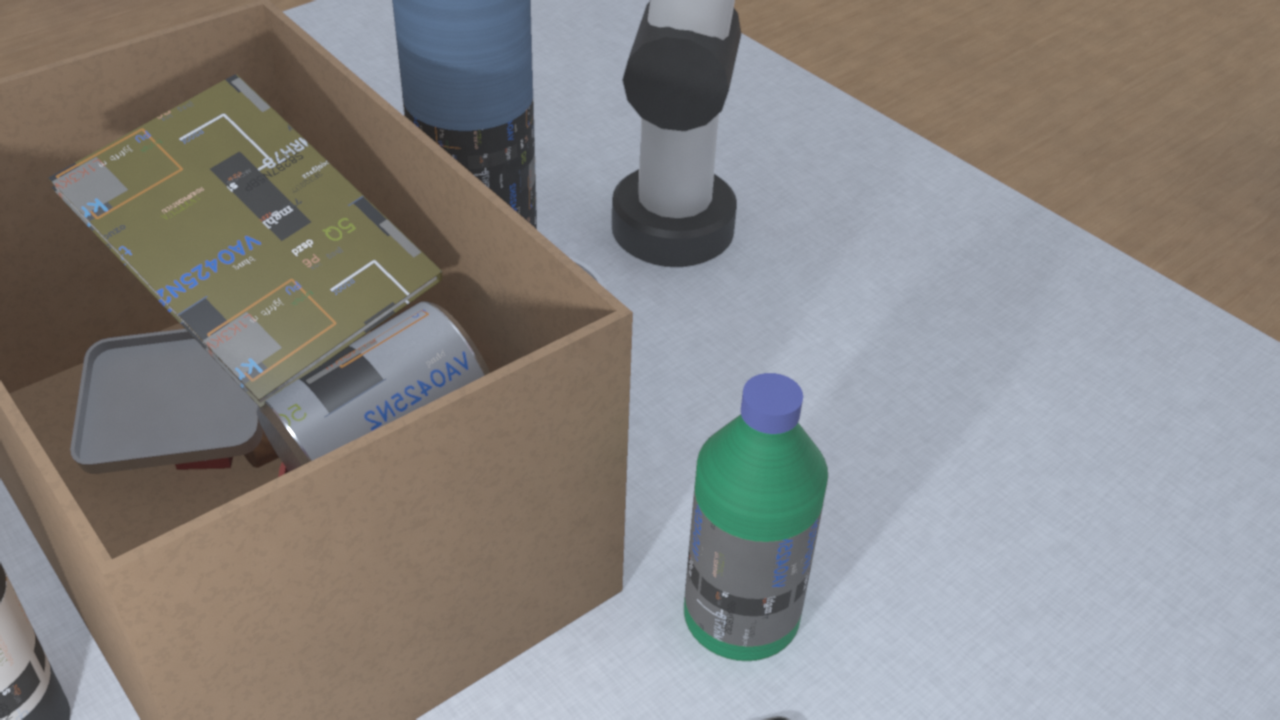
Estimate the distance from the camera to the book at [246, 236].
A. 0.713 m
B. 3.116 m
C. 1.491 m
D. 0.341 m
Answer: A
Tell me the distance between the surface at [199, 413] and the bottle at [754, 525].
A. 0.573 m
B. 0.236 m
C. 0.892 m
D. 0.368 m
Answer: D
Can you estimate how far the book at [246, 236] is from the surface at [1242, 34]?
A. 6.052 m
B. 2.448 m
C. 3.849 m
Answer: B
